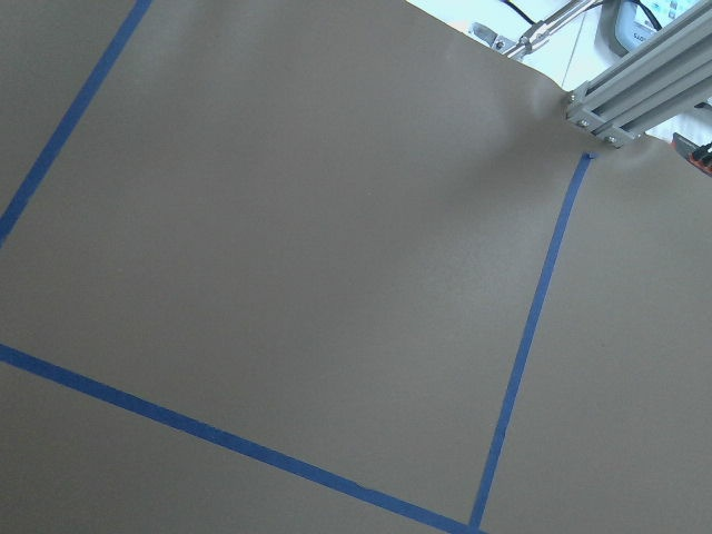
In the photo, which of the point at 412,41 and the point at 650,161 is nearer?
the point at 412,41

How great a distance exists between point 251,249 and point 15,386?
18.0cm

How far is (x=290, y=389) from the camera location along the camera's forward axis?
38.3 cm

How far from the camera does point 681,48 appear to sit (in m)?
0.372

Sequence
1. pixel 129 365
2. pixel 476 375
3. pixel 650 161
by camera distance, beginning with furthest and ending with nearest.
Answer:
pixel 650 161 → pixel 476 375 → pixel 129 365

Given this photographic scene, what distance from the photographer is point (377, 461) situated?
0.391 meters

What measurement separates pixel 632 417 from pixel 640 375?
39mm

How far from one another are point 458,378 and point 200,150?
0.890 feet

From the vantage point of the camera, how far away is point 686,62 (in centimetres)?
38.2

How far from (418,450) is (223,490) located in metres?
0.147

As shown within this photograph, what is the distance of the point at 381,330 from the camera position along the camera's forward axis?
0.409 meters

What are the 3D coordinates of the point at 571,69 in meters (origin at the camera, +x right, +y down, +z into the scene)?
(0.263, -0.245, 0.632)

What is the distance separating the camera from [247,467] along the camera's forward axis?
36.6 cm

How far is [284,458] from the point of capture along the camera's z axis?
37.4 cm

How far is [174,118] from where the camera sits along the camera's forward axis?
395mm

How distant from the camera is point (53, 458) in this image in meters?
0.336

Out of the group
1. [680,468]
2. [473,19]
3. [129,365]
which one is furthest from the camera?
[473,19]

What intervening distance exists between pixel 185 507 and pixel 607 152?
47.3 cm

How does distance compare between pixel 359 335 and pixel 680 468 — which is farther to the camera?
pixel 680 468

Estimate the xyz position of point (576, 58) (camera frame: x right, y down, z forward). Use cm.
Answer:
(27.2, -26.1, 63.7)

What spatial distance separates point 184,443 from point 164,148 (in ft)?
0.706

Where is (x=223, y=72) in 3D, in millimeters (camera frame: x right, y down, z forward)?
(-106, -157, 411)

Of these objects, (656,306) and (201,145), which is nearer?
(201,145)
